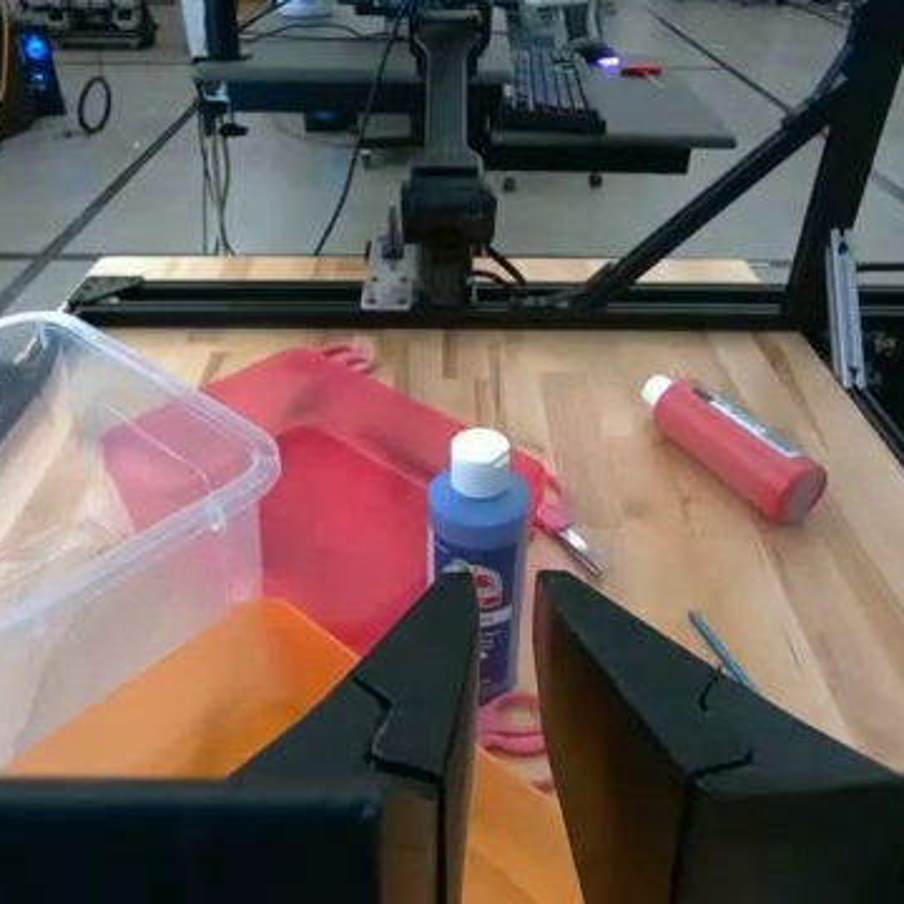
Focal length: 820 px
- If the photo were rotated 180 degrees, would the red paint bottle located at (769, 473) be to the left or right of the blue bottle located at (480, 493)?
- left
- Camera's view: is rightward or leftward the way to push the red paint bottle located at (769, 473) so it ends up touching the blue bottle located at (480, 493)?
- leftward
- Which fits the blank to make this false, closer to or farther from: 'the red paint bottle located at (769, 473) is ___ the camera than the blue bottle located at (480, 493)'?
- closer to
